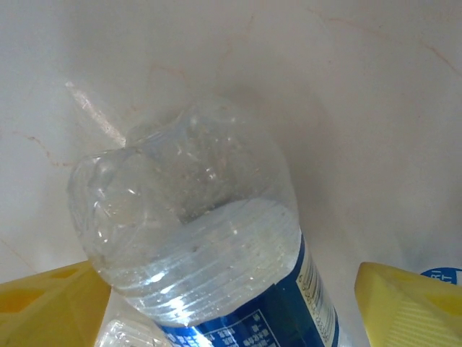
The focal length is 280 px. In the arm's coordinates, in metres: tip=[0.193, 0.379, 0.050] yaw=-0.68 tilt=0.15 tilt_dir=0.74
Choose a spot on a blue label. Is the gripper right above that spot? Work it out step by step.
Blue label: pixel (281, 312)
Going straight down, the gripper lands at: (233, 275)
Offset right in the image ≈ 0.014 m
Offset up in the image ≈ 0.001 m
Image right, in the arm's axes = (cos(yaw), sin(yaw)) = (cos(-0.68), sin(-0.68)) = (0.778, -0.629)
Image up, in the arm's axes = (-sin(yaw), cos(yaw)) = (0.629, 0.778)
Move = offset right · image right + offset up · image up = 0.014 · (0.778, -0.629) + 0.001 · (0.629, 0.778) = (0.012, -0.008) m
Target = tip + move = (0.193, 0.379) + (0.012, -0.008) = (0.205, 0.371) m
Length of the move = √(0.012² + (-0.008)²) = 0.014 m
Lined up (within 0.02 m)? 0.014 < 0.02, so yes
